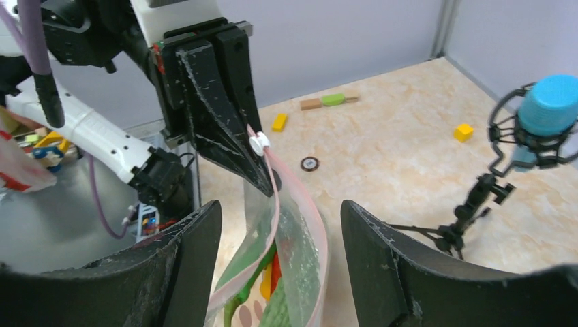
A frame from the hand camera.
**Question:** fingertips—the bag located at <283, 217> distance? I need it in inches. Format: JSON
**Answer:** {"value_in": 3.4}

